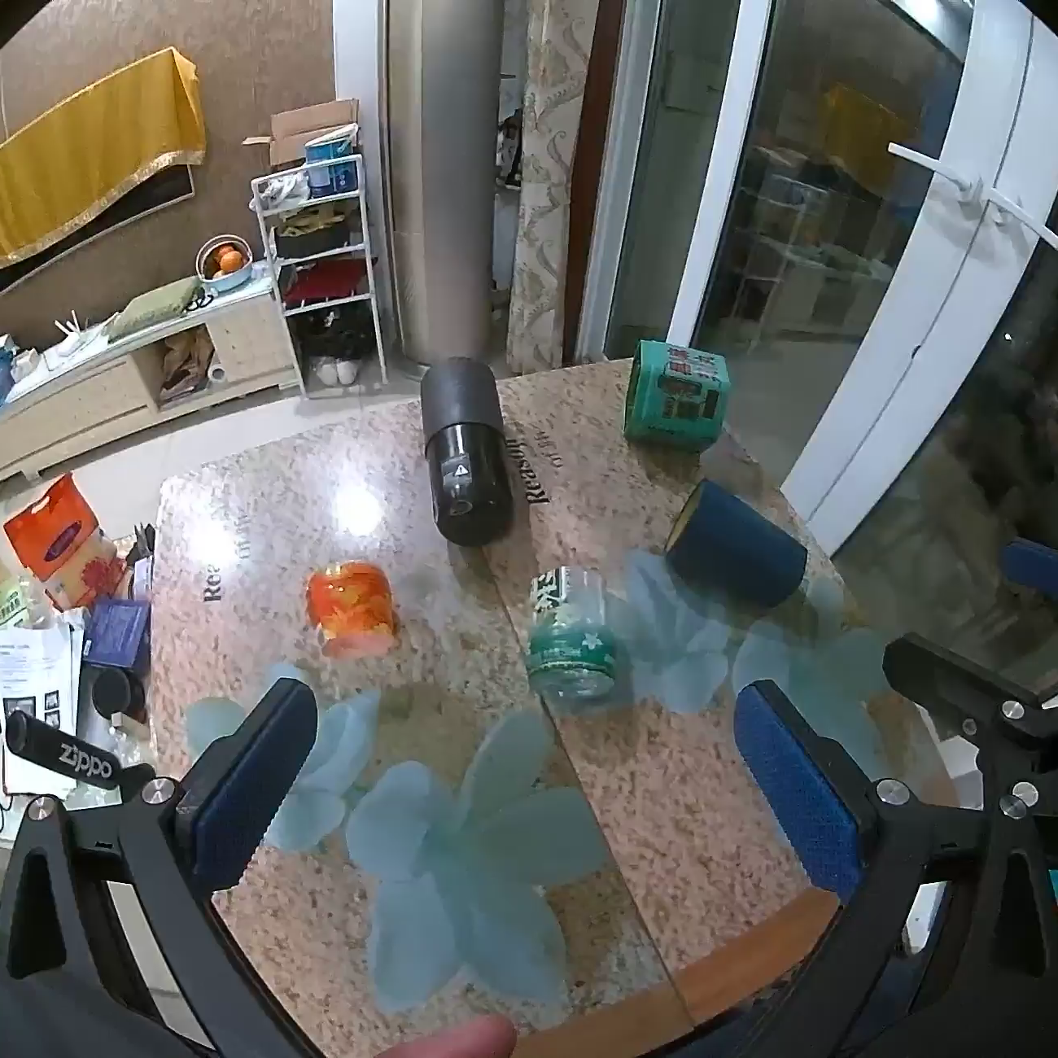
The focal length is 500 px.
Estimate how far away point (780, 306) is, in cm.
177.1
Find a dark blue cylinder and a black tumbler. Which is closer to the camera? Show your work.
Dark blue cylinder: at (722, 545), depth ≈ 38.2 cm
Black tumbler: at (460, 395), depth ≈ 43.2 cm
Comparison: 38.2 < 43.2
Closer to the camera: dark blue cylinder
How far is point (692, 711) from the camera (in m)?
0.36
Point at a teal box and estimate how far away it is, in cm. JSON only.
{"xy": [676, 395], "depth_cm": 44.8}
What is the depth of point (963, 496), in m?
1.38
